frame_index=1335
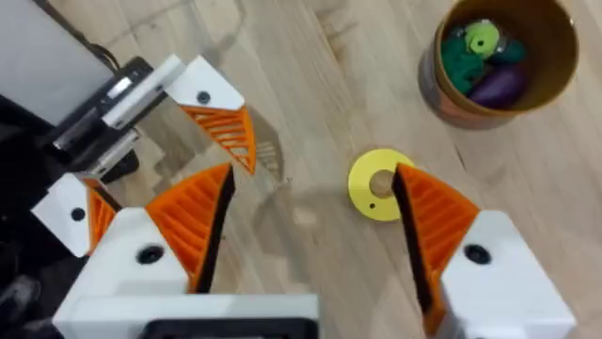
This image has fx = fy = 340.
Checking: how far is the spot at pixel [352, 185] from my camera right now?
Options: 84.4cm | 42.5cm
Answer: 42.5cm
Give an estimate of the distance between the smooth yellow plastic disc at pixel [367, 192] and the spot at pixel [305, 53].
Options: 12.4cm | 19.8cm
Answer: 19.8cm
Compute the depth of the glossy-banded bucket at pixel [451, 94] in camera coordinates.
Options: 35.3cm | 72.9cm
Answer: 35.3cm
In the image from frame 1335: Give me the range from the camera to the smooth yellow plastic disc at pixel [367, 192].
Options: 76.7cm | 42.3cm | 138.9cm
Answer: 42.3cm
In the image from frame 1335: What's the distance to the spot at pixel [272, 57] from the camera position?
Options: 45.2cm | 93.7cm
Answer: 45.2cm
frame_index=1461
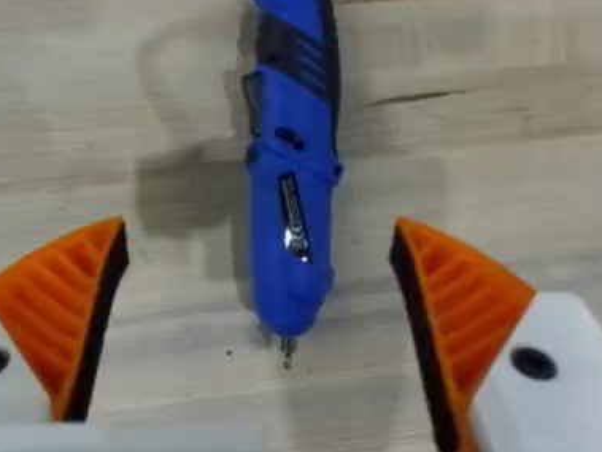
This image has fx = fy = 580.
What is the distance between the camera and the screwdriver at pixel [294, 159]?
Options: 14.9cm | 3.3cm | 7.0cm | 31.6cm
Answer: 31.6cm
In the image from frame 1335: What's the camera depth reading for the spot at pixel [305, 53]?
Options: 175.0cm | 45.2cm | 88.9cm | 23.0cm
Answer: 45.2cm
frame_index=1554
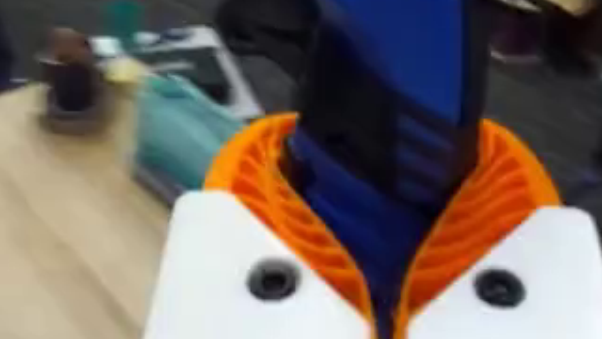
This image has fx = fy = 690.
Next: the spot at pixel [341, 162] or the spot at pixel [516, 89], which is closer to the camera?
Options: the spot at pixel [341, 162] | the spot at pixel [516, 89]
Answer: the spot at pixel [341, 162]
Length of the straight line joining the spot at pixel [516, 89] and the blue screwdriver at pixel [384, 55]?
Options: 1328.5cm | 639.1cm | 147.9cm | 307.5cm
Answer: 307.5cm
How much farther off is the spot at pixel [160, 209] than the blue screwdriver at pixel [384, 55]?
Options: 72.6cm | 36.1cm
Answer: 72.6cm
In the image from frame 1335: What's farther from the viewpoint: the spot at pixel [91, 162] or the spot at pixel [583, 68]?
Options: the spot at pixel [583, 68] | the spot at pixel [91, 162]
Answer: the spot at pixel [583, 68]
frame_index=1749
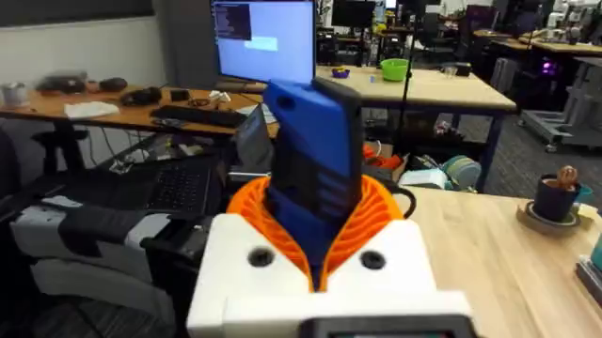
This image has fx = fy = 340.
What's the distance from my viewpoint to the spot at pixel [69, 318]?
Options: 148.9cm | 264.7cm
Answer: 148.9cm
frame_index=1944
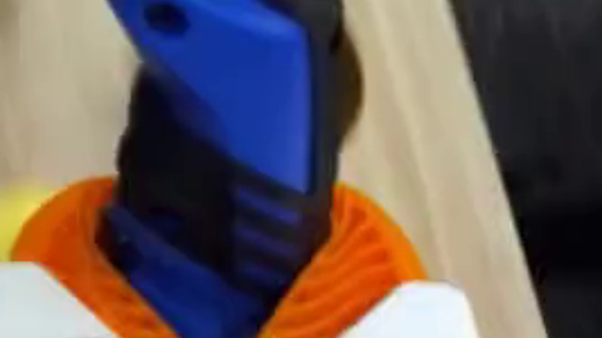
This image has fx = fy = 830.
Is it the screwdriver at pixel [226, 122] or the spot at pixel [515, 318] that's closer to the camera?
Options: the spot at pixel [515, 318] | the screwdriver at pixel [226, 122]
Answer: the screwdriver at pixel [226, 122]
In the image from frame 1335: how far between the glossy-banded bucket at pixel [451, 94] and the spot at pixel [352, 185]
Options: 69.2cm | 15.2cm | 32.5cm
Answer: 15.2cm
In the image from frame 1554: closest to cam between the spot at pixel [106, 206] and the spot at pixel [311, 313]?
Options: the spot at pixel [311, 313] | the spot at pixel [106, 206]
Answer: the spot at pixel [311, 313]
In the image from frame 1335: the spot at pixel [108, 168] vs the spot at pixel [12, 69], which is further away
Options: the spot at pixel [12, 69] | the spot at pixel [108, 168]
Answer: the spot at pixel [108, 168]
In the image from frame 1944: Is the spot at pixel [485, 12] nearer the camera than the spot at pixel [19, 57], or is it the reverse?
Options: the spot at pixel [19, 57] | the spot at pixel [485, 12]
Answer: the spot at pixel [19, 57]
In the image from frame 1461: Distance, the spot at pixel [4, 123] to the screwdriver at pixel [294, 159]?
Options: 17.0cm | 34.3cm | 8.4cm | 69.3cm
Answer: 17.0cm
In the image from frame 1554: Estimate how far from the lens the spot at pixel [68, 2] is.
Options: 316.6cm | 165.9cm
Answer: 316.6cm
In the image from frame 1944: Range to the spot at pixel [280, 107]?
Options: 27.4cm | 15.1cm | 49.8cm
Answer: 15.1cm
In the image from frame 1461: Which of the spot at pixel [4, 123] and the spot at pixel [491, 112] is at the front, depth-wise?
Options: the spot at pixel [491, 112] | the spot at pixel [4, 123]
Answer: the spot at pixel [4, 123]
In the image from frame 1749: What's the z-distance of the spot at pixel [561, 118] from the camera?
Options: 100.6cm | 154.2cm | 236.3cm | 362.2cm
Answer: 362.2cm
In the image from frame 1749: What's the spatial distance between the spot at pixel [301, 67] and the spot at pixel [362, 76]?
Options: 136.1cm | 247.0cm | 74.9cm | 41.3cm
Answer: 136.1cm
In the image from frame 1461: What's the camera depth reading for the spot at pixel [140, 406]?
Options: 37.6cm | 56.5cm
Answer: 37.6cm
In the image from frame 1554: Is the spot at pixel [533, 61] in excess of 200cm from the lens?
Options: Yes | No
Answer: Yes
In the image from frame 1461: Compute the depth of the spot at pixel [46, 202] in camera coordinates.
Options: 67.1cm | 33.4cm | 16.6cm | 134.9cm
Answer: 33.4cm
